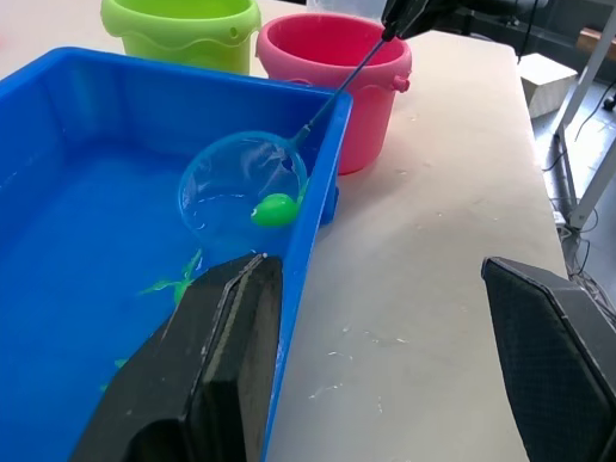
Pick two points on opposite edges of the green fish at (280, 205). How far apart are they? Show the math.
True size ≈ 1.8 cm
Opposite edges: (277, 193), (286, 225)
Apparent size = √((286 − 277)² + (225 − 193)²) = 33 px
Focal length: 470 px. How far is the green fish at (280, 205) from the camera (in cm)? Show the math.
Distance = focal length × true size ÷ apparent size = 470 × 1.8 ÷ 33 = 25.6 cm
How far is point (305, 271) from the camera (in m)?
0.14
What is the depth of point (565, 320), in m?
0.07
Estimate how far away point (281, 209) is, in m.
0.25
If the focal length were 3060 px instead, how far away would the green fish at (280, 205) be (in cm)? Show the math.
Distance = focal length × true size ÷ apparent size = 3060 × 1.8 ÷ 33 = 166.9 cm
